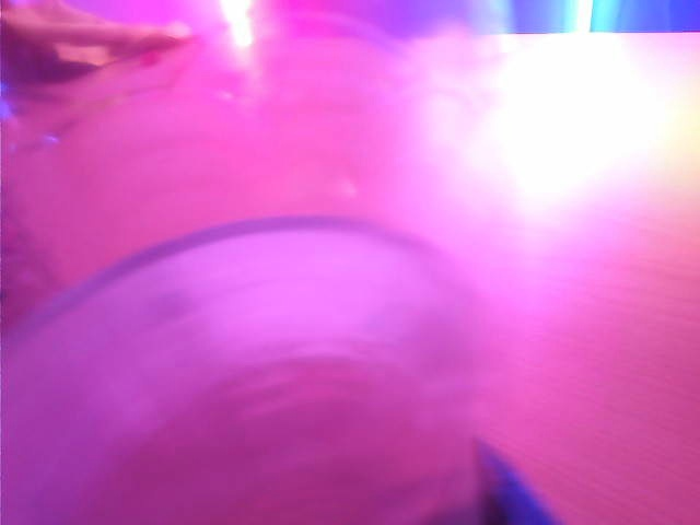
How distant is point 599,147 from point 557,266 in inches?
5.46

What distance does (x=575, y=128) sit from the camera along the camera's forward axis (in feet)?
1.230

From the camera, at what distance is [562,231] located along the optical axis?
27.8 centimetres

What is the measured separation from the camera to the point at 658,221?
26.9 centimetres

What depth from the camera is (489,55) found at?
54.2cm

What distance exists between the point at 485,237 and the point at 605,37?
0.377 m

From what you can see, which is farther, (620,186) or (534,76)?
(534,76)

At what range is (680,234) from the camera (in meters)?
0.258

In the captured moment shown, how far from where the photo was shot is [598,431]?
18.0 cm

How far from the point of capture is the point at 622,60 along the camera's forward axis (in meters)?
0.467

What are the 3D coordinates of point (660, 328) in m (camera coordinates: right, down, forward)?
(0.129, 0.029, 0.212)

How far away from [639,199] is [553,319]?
115mm

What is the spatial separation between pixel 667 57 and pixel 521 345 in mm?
389

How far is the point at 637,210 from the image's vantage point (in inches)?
11.06

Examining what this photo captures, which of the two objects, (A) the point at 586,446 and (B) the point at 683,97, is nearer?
(A) the point at 586,446

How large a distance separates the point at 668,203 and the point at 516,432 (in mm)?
178

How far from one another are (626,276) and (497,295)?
0.062 meters

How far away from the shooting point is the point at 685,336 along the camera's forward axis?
8.13 inches

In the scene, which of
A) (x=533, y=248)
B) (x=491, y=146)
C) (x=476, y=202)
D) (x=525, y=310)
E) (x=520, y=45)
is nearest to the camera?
(x=525, y=310)

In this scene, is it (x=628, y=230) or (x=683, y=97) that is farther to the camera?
(x=683, y=97)

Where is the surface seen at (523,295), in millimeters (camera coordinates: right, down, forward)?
(81, 17, 242)

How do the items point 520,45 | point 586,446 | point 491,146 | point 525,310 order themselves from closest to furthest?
point 586,446, point 525,310, point 491,146, point 520,45

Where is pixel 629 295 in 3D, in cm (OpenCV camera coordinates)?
(12.6, 1.6, 23.0)
